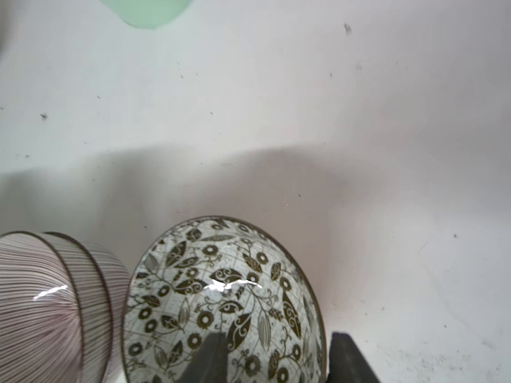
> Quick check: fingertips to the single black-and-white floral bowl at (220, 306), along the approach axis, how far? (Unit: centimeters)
7.3 cm along the approach axis.
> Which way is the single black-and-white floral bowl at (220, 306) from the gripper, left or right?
That's left.
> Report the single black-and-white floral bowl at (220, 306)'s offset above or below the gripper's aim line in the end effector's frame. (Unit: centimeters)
Move 6.4 cm down.
